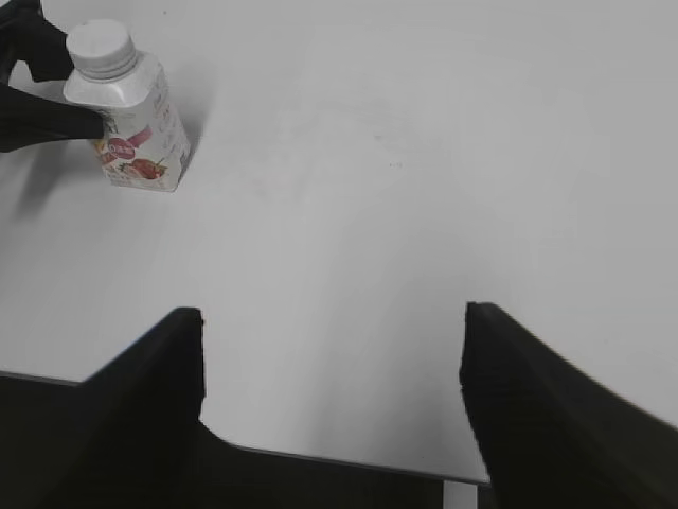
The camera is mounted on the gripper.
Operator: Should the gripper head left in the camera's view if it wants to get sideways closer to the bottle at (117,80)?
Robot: yes
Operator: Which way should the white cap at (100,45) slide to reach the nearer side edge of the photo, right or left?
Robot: left
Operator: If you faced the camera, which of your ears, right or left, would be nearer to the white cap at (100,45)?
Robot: right
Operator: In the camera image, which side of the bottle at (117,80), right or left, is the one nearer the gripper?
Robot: right
